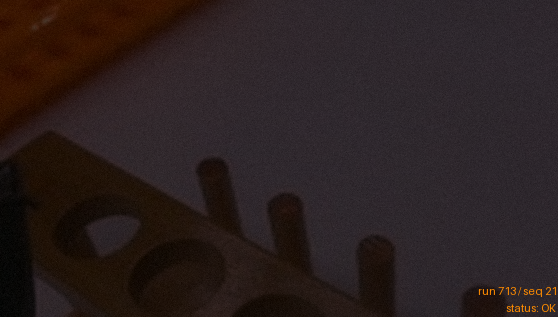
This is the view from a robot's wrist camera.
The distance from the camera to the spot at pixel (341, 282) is 0.263 m.
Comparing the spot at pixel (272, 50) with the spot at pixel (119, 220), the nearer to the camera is the spot at pixel (119, 220).
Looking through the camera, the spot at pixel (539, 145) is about 0.299 m away.
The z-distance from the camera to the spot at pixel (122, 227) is 0.301 m.
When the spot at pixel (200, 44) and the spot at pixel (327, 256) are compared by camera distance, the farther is the spot at pixel (200, 44).
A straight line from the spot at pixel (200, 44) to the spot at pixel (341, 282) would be 0.185 m long.
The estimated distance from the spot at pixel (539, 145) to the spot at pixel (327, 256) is 0.106 m.
